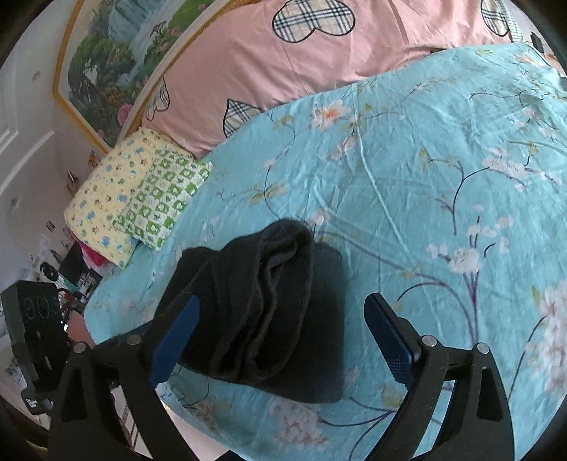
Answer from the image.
Would you say the surface at 261,59 lies more than 300 millimeters from where the camera is?

Yes

Give me the depth of the surface at 454,282. Measure in millimetres. Tell me briefly.

111 millimeters or so.

Give the pixel coordinates of a green-checked cloth. If something is missing from the image, reply "none".

166,202

